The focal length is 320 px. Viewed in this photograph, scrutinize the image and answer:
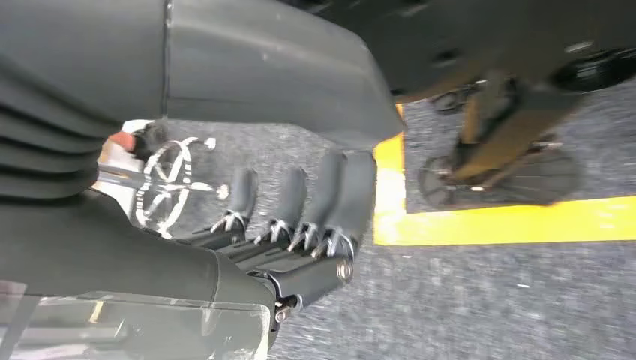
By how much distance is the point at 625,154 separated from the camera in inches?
19.07
